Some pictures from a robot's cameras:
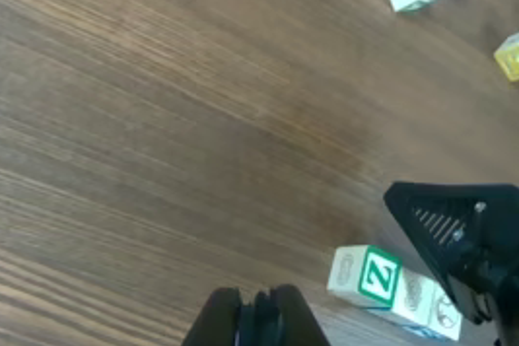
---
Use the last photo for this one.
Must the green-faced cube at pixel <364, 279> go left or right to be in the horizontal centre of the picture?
left

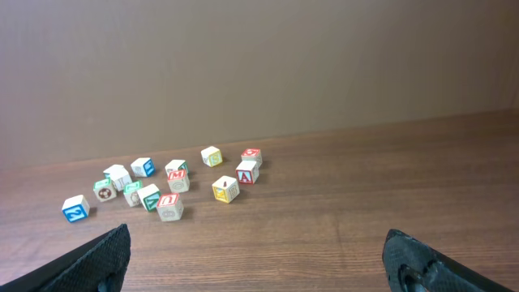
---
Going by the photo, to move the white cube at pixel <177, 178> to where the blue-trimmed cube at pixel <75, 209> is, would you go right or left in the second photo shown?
left

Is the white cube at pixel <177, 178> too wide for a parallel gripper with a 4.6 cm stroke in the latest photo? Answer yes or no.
no

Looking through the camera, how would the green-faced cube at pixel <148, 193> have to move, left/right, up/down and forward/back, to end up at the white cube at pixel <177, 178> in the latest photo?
right 3.7 cm / up 2.1 cm / forward 3.5 cm

